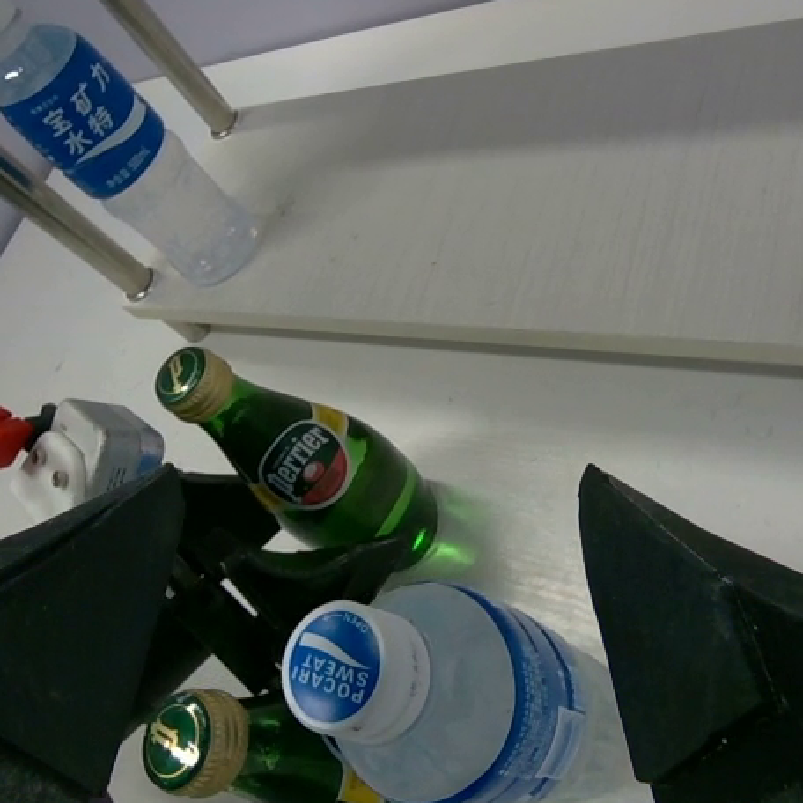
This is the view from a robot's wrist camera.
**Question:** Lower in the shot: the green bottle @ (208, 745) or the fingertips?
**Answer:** The green bottle @ (208, 745)

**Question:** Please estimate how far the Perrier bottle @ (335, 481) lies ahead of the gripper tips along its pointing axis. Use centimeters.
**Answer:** 9.1

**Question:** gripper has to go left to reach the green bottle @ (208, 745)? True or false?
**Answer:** True

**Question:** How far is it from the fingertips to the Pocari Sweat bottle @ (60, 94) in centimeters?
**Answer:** 32.2

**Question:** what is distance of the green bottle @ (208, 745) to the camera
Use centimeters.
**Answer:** 21.2

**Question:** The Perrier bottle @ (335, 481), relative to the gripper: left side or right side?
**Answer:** left

